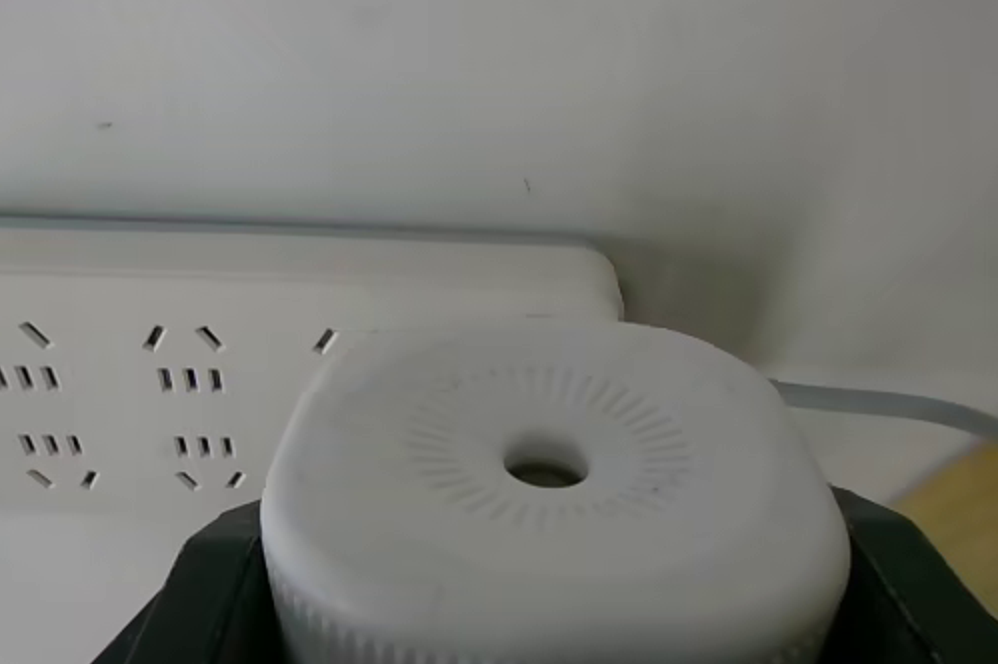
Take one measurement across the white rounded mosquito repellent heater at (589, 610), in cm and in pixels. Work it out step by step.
Real size ≈ 4.9 cm
Edges: (277, 599), (830, 620)
Size in the image = √((830 − 277)² + (620 − 599)²) = 553 px
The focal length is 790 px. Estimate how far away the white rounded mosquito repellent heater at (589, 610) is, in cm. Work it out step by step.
Distance from the camera = focal length × real size ÷ size in the image = 790 × 4.9 ÷ 553 = 7.0 cm
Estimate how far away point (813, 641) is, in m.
0.068
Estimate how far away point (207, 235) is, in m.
0.180
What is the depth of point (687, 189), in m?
0.186
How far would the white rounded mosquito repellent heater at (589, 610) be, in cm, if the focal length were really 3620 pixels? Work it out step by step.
Distance from the camera = focal length × real size ÷ size in the image = 3620 × 4.9 ÷ 553 = 32.1 cm
